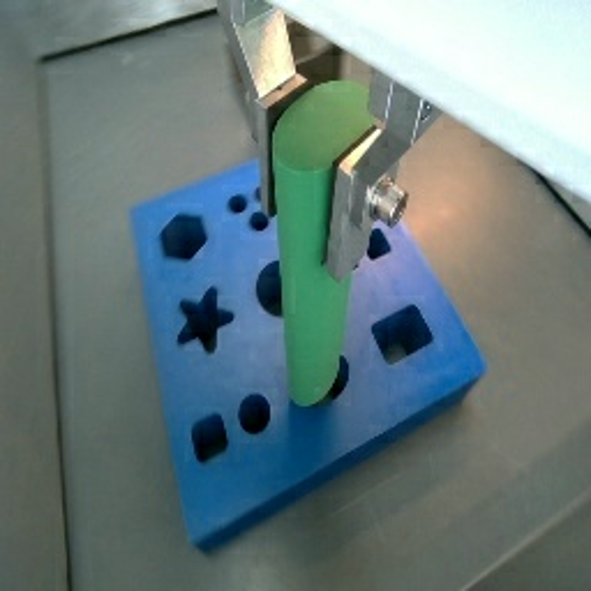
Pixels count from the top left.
Give me the range from the camera to the surface at (77, 398). Answer in mm. No need to be exact. Just the number. -> 311
Give me the range from the camera to the surface at (98, 428). Answer in mm. No need to be exact. Just the number. -> 300
Give me the range from the camera to the surface at (305, 379). Answer in mm. No need to be exact. Just the number. -> 221
Give me the range from the camera to the surface at (116, 63). Answer in mm. No need to be exact. Just the number. -> 521
Give me the range from the camera to the surface at (497, 384). Answer in mm. No need to be exact. Just the number. -> 316
Give me the range from the camera to the surface at (100, 421). Answer in mm. No need to be exact. Just the number. -> 303
